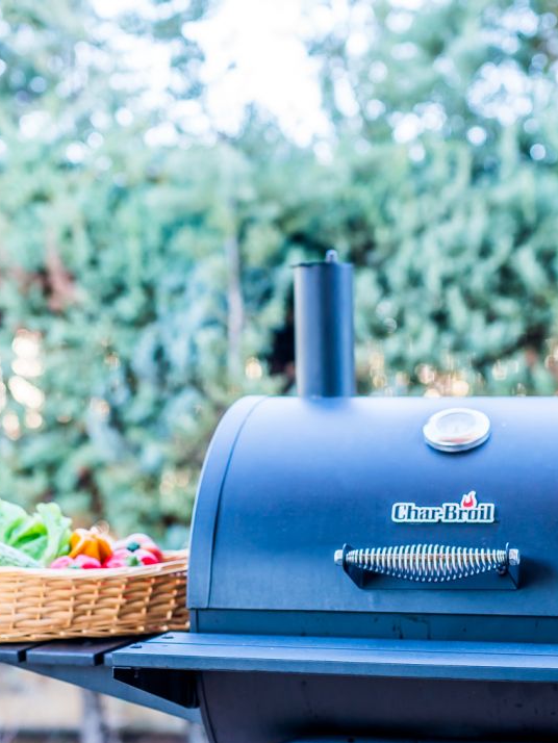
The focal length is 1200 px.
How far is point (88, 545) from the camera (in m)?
2.262
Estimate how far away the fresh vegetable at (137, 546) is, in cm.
235.5
